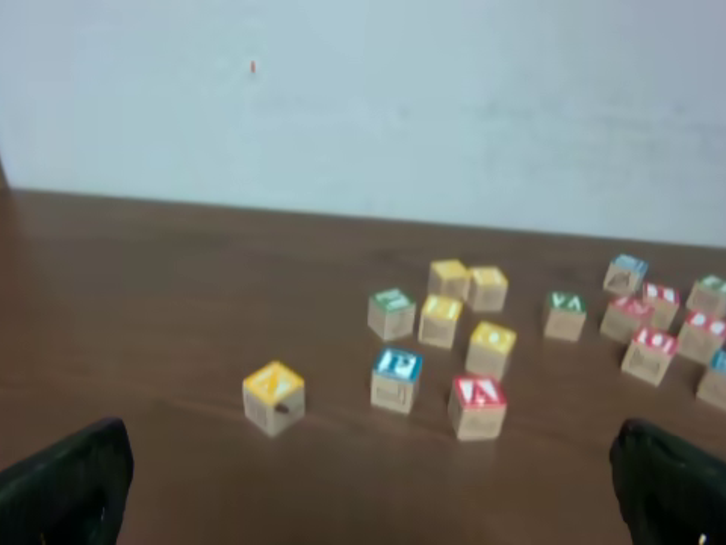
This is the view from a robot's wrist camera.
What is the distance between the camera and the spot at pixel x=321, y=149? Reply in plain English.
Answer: Looks like 600 millimeters.
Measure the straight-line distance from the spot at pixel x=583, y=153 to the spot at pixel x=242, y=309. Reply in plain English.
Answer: Around 424 millimeters.
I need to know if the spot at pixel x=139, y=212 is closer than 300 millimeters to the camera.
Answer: no
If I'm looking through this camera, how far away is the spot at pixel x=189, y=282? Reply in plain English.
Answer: Close to 479 millimeters.
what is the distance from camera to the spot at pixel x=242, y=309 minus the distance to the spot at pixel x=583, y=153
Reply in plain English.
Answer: Around -126 millimeters, I think.
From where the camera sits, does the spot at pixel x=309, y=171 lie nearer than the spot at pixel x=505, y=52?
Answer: no
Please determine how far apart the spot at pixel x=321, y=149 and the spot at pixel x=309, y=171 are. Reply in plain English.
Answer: Just about 33 millimeters.
